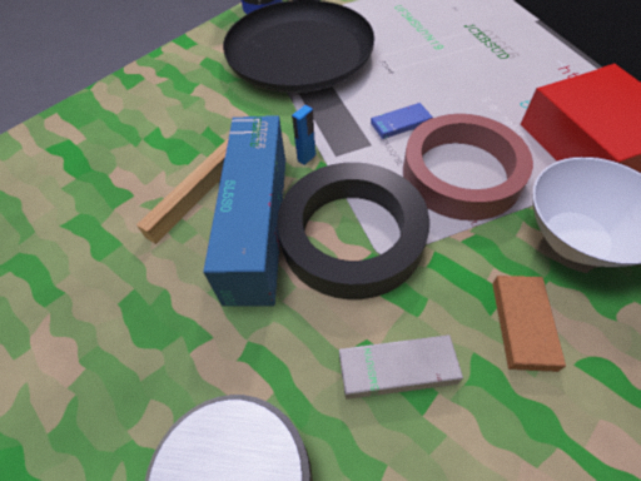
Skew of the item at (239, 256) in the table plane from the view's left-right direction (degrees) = 90 deg
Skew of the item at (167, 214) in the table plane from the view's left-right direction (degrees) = 57 deg
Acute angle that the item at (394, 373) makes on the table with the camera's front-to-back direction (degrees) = 87 deg
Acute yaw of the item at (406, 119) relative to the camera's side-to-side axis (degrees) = 22 deg
